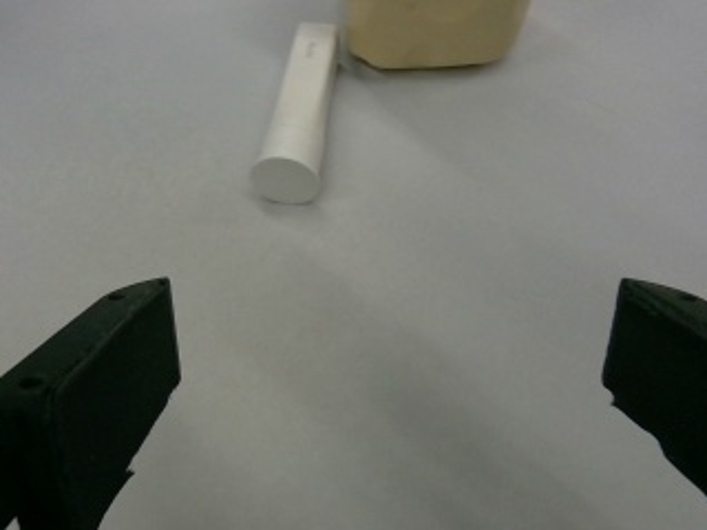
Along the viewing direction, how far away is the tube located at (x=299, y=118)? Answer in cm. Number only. 18.6
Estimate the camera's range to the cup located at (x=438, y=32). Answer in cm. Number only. 20.5
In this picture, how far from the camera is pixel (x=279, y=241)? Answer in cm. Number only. 18.4
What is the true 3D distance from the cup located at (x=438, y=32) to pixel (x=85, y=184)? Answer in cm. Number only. 16.3
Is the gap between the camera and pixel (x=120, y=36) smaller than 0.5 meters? yes
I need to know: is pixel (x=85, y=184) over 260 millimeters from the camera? no
